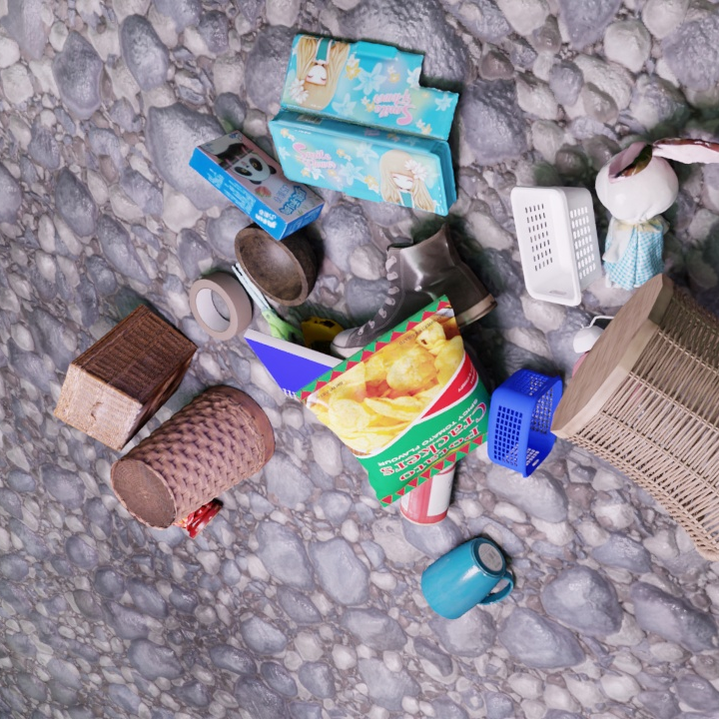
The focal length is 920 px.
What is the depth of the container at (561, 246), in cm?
98.7
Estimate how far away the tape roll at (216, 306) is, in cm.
130.4
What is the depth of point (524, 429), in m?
1.072
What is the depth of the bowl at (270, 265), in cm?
119.2
